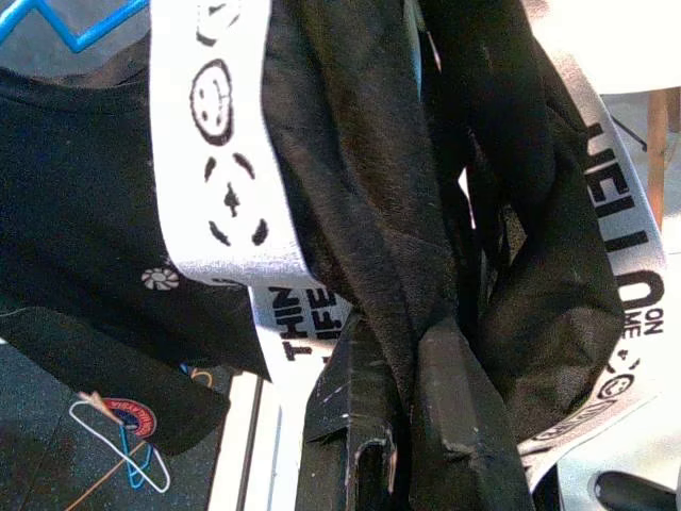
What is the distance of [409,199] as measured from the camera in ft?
0.262

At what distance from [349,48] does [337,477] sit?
71mm

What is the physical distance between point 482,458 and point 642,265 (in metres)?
0.131

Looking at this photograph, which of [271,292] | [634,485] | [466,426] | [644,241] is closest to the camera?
[466,426]

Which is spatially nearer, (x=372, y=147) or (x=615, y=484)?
(x=372, y=147)

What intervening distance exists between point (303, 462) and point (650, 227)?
0.155 metres

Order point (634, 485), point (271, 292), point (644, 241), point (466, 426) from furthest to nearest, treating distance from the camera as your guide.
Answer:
point (634, 485)
point (644, 241)
point (271, 292)
point (466, 426)

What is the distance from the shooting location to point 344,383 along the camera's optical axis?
69 mm

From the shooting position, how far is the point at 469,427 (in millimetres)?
62

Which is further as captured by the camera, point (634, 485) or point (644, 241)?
point (634, 485)

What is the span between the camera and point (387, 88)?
0.261 feet

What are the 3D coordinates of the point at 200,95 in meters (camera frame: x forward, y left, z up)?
(0.083, 0.028, 0.031)

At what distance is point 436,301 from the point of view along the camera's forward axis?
0.081 m

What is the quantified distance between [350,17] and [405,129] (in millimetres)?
22

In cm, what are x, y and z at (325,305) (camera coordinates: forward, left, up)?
(10.6, 0.5, -1.2)

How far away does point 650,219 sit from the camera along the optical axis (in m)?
0.158

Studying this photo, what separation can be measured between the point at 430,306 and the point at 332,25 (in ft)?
0.178

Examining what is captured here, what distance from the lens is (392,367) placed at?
0.074 meters

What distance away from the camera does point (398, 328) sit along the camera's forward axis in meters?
0.077

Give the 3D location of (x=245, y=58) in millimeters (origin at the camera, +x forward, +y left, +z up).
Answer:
(81, 19, 37)

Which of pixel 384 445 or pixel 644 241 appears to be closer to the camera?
pixel 384 445

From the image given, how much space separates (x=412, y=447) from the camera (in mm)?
66
